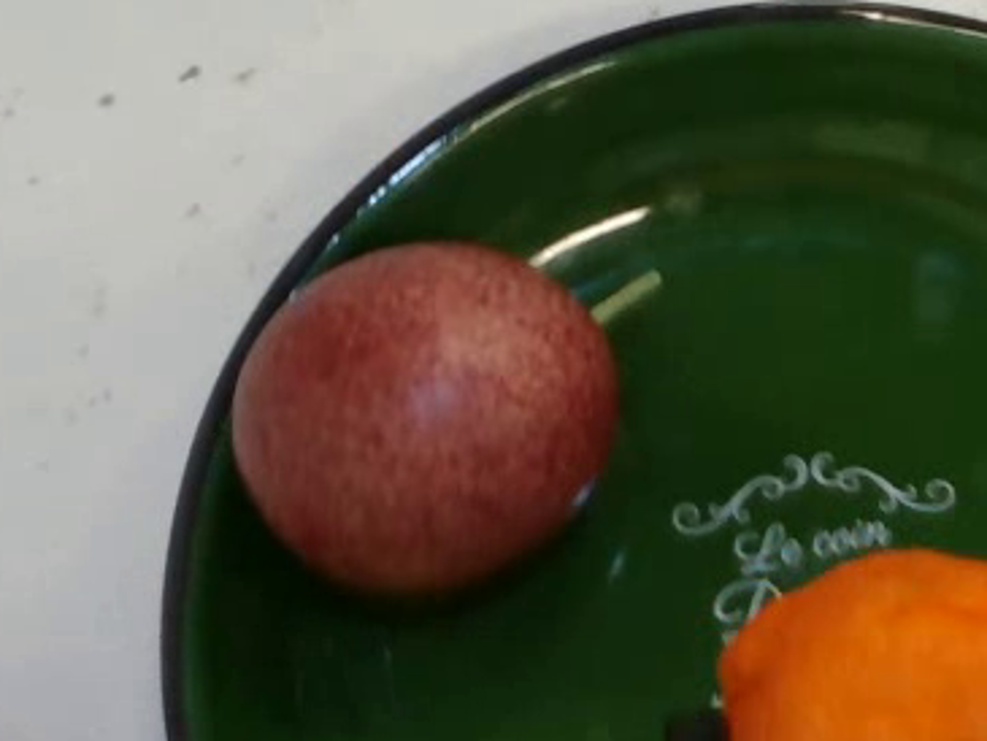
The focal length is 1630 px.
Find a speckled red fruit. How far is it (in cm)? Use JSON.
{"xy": [425, 398], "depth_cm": 26.4}
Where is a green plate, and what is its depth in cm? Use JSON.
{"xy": [931, 288], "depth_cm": 32.6}
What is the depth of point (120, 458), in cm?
32.8
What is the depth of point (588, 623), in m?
0.314
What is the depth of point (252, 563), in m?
0.299
